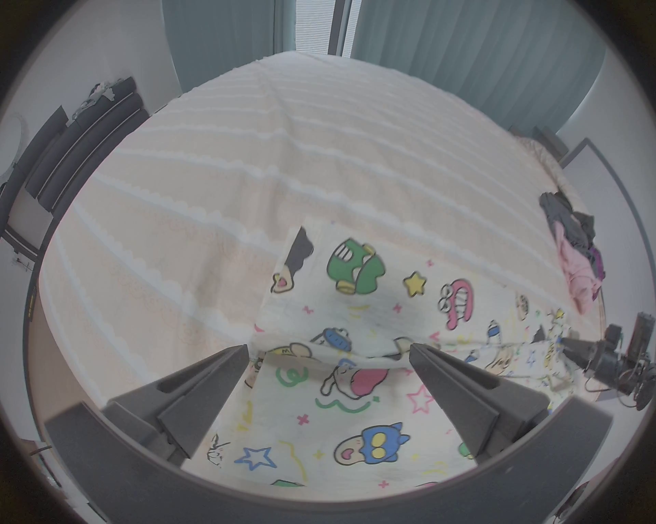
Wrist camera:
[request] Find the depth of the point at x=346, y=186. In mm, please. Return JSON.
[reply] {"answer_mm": 194}
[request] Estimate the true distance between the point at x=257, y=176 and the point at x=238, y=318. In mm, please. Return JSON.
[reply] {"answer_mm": 155}
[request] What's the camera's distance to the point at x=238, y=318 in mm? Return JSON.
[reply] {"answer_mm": 129}
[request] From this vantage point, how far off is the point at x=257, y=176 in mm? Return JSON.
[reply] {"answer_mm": 186}
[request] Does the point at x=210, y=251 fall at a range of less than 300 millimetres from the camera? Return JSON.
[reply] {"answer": true}
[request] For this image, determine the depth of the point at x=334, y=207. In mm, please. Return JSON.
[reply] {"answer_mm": 179}
